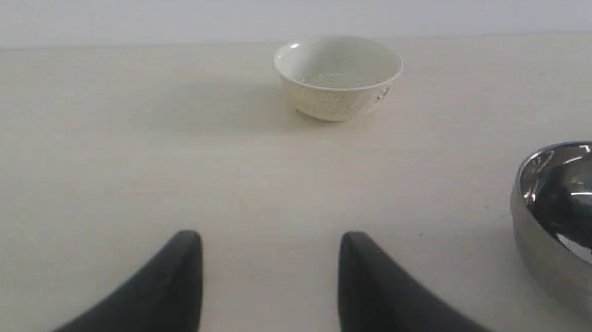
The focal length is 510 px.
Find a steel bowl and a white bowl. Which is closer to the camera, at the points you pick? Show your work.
Steel bowl: at (562, 190), depth ≈ 33.7 cm
White bowl: at (338, 78), depth ≈ 56.4 cm
Compare the depths: 33.7 < 56.4
Answer: steel bowl
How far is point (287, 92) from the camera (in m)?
0.503
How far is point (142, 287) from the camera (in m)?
0.087
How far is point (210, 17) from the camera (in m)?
0.656
